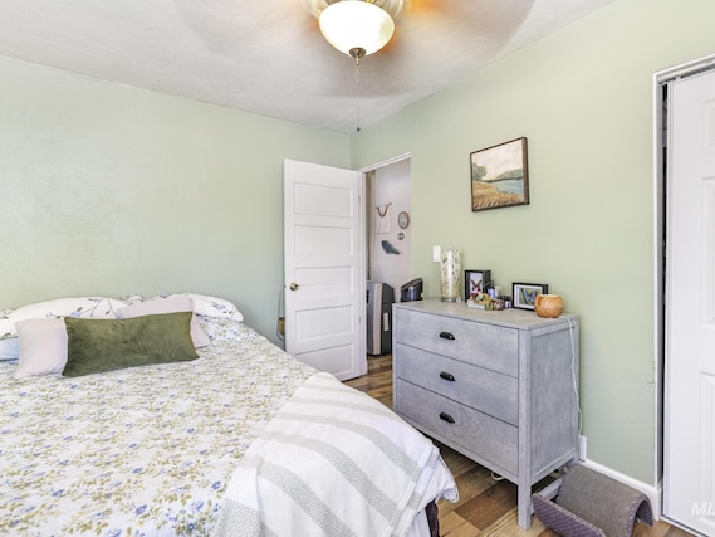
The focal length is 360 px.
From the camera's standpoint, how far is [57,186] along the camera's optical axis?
7.62ft

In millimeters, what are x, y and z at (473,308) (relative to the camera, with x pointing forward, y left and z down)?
(2074, -668, 233)

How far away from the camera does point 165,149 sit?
2687 millimetres

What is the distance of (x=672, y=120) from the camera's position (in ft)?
5.15

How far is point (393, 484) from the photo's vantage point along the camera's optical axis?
1118 mm

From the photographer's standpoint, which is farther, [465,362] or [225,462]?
[465,362]

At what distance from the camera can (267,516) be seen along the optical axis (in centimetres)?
89

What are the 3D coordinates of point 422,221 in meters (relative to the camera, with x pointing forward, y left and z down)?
(2.84, -0.52, -0.37)

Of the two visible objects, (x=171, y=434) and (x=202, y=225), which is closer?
(x=171, y=434)

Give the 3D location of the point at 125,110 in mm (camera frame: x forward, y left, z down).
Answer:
(2534, 1653, -1124)

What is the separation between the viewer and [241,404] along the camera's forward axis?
4.43 feet

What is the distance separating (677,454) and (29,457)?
2417 mm

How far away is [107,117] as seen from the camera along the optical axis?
247 centimetres

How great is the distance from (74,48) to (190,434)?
2331 millimetres

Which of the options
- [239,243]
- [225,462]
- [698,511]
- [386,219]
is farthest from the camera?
[386,219]

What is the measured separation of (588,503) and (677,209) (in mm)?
1345

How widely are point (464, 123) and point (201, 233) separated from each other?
7.02 ft

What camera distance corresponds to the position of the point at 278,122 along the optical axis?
3211 mm

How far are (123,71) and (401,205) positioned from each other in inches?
118

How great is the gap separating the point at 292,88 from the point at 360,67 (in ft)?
1.86

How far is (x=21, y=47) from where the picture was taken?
6.79ft

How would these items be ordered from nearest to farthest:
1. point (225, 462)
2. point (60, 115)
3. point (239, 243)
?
point (225, 462)
point (60, 115)
point (239, 243)

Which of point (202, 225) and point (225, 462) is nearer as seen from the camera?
point (225, 462)
